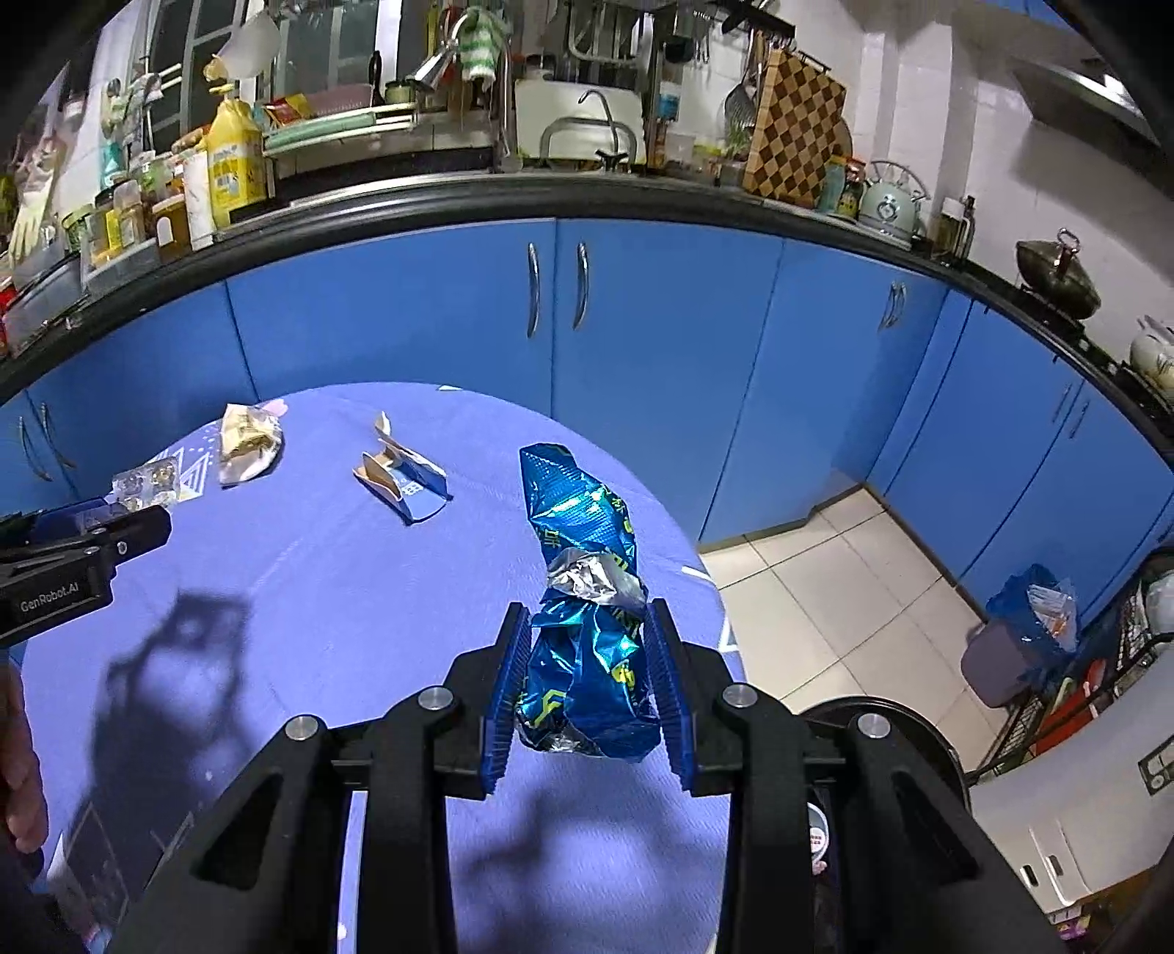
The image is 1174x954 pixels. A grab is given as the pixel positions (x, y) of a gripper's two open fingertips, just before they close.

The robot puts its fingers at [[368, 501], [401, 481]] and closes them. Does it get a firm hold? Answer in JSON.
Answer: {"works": true}

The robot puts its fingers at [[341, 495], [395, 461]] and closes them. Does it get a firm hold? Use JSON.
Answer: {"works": false, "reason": "blocked"}

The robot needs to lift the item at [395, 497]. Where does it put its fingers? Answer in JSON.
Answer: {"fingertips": [[368, 500], [400, 479]]}

